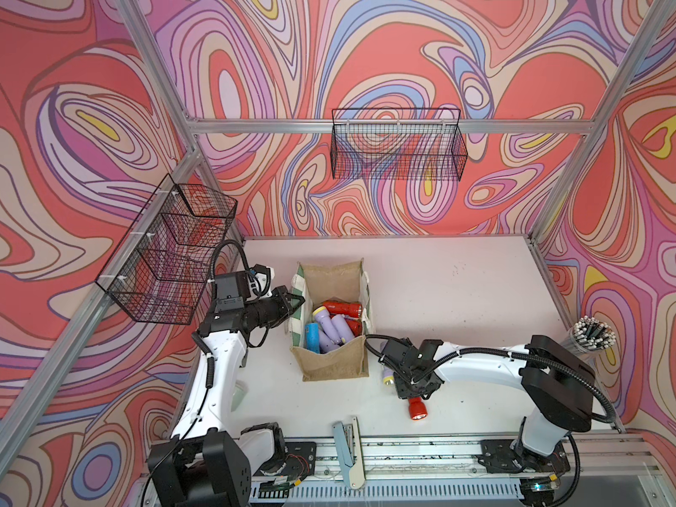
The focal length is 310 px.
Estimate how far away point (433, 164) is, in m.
1.034
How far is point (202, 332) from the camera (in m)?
0.535
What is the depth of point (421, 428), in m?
0.803
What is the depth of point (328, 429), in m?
0.788
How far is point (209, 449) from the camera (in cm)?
38.6
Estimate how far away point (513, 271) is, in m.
1.128
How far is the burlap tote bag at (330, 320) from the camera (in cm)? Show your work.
Edge pixels: (289, 322), (370, 318)
Actual size ~ 19.7 cm
Apparent size = sqrt((370 - 289)**2 + (322 - 318)**2) = 81 px
Distance = focal length * actual size / apparent size = 310 * 19.7 / 81 = 75.4 cm
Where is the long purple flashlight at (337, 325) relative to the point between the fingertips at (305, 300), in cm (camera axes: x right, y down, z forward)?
7.3, 8.0, 9.1
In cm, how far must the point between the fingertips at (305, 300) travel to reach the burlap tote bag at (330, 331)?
15.2
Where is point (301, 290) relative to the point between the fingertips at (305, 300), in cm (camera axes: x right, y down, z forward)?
-1.4, -2.6, 2.1
